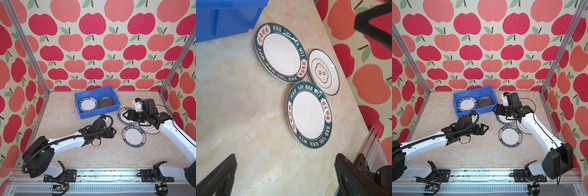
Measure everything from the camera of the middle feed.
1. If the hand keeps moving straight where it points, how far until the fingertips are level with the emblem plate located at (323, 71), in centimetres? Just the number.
36.5
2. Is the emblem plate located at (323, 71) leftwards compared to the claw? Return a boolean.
false
